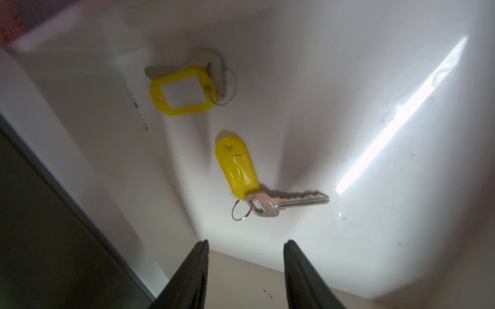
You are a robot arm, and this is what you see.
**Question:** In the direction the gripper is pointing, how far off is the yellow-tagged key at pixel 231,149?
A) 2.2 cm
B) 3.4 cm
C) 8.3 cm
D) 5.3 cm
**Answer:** B

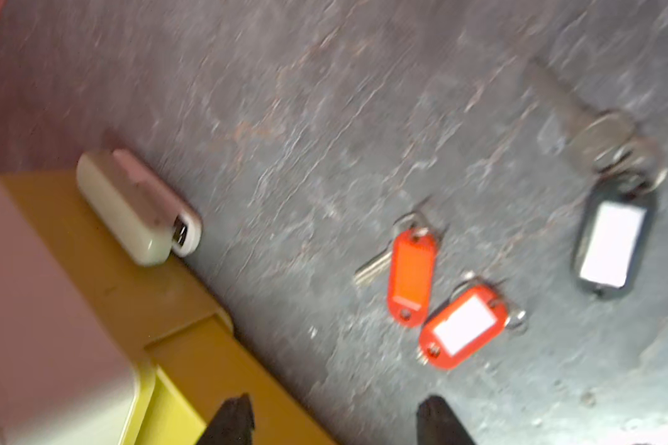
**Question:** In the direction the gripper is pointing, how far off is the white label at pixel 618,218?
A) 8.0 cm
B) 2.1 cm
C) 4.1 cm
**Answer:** A

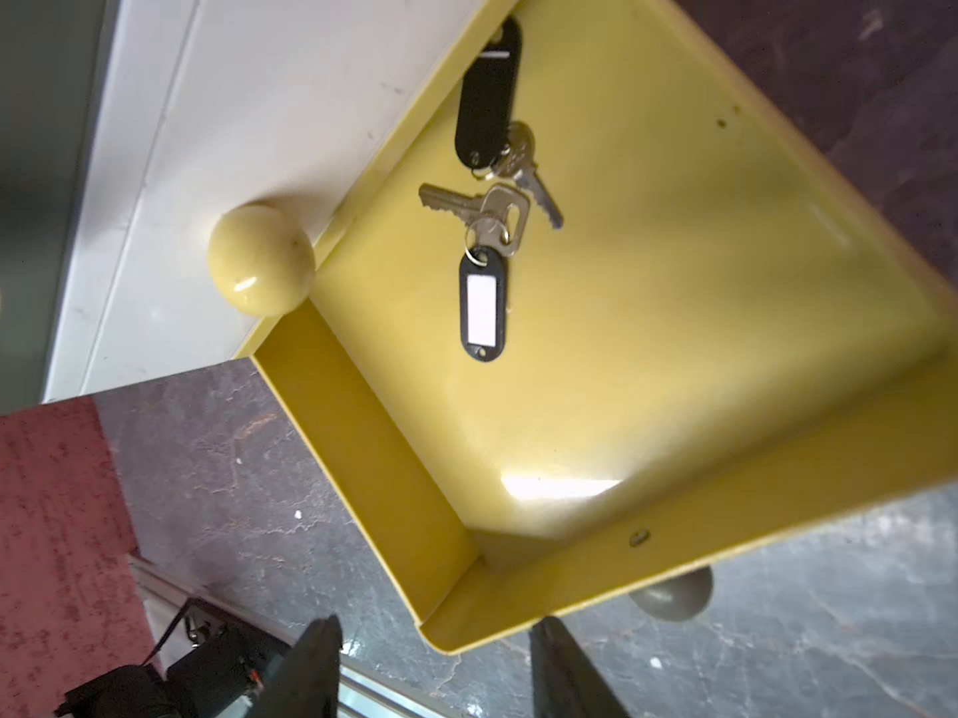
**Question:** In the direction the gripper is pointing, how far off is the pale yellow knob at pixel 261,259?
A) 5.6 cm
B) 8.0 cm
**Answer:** A

